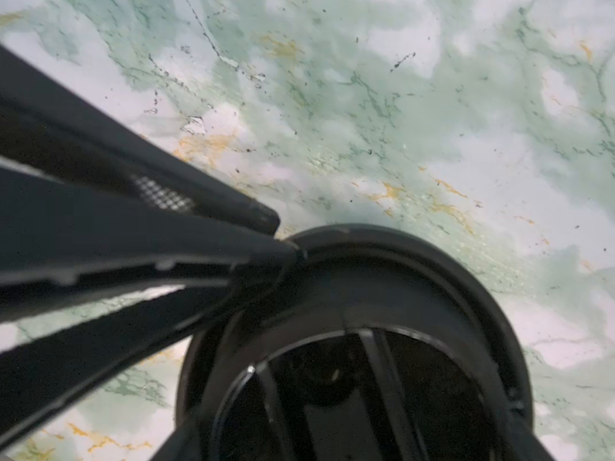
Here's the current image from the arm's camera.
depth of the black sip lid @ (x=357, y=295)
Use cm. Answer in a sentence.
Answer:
The distance between the lens and the black sip lid @ (x=357, y=295) is 8.1 centimeters.
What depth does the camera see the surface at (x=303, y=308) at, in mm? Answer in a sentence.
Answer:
The range from the camera to the surface at (x=303, y=308) is 81 millimeters.
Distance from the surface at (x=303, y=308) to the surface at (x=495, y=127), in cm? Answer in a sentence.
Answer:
Measured in 3D, the distance from the surface at (x=495, y=127) to the surface at (x=303, y=308) is 15.5 centimeters.
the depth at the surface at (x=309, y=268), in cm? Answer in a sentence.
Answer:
The surface at (x=309, y=268) has a depth from the camera of 9.4 centimeters.
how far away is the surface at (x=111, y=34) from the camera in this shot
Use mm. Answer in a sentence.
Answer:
In camera coordinates, the surface at (x=111, y=34) has a depth of 204 millimeters.
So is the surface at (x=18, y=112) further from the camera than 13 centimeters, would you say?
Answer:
No.
